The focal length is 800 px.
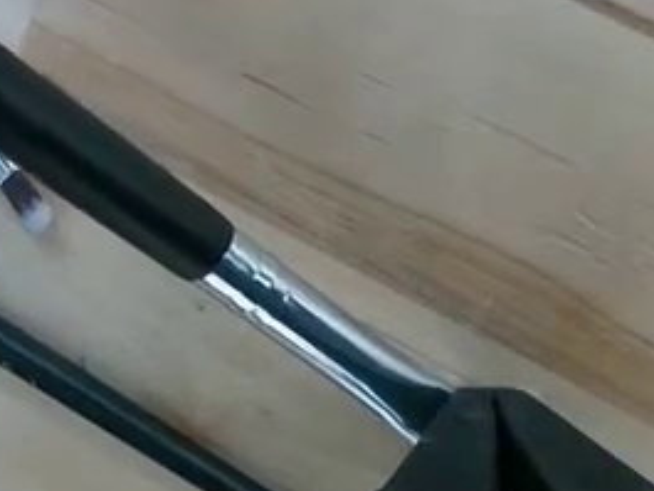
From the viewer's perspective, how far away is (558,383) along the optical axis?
8.8 centimetres

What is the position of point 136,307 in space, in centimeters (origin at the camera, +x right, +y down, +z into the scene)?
(-2.7, 0.9, 11.8)

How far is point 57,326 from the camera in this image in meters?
0.12

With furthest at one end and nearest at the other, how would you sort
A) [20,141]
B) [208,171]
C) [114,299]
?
[114,299]
[208,171]
[20,141]

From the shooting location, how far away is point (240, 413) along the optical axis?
0.380 ft

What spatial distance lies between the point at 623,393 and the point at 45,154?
0.212ft

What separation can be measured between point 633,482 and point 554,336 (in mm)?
20

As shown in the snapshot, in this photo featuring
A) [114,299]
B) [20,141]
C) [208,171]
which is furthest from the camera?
[114,299]

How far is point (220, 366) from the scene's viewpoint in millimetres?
115

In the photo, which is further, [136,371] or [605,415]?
[136,371]

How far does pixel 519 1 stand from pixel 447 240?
27mm

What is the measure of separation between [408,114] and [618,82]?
0.075 feet

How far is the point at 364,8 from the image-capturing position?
0.09m

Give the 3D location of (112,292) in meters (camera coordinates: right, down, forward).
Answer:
(-0.030, 0.007, 0.119)

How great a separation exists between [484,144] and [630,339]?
0.088ft

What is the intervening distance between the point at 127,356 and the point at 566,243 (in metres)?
0.07

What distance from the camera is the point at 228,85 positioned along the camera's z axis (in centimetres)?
9.5

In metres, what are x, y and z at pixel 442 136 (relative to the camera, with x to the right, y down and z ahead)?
(0.013, -0.012, 0.088)

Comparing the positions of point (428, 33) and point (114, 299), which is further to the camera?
point (114, 299)

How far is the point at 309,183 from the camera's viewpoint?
9.4cm

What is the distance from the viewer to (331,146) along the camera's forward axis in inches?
3.63

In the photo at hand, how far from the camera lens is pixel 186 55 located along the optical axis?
0.10m

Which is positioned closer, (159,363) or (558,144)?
(558,144)
